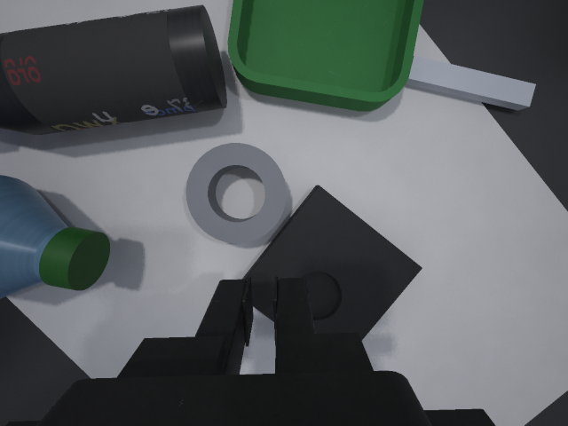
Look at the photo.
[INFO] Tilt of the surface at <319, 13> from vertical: 90 deg
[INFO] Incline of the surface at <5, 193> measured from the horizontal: 79 deg
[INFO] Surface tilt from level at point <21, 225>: 59 deg
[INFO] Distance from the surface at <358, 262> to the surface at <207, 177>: 4.0 inches
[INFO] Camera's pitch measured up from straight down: 5 deg
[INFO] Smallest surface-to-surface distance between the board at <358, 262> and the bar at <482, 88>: 3.2 inches
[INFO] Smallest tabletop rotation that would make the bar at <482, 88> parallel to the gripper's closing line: 14 deg
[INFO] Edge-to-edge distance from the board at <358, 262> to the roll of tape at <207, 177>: 0.2 inches
